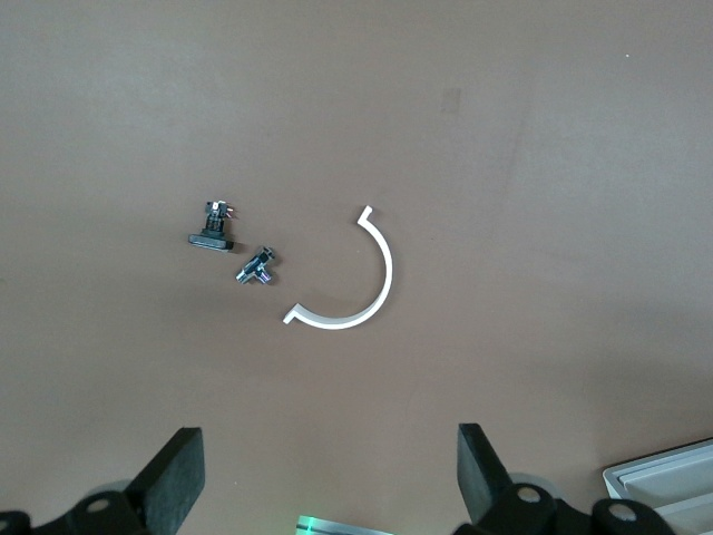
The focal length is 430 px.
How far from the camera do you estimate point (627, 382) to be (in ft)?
1.954

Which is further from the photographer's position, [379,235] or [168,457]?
[379,235]

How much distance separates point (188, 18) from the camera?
0.537 m

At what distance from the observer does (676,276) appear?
563mm

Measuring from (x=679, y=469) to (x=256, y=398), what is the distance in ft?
1.951

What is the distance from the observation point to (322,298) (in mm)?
599

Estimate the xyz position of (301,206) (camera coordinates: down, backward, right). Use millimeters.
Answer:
(-87, -576, -78)

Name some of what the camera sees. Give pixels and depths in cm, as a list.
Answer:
- cabinet (668,490): 58.7 cm
- white curved strip (387,275): 57.9 cm

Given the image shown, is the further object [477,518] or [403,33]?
[403,33]

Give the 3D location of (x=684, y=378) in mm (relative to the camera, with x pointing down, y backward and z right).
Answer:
(146, -588, 447)

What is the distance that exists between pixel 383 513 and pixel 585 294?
0.441 metres

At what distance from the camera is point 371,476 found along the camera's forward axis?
2.135 ft

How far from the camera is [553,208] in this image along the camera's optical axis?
556 mm

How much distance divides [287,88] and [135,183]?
9.63 inches

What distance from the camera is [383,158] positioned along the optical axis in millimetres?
557

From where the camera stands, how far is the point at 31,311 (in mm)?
631

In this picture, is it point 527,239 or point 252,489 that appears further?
point 252,489

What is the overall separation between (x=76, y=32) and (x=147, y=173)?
0.192 meters
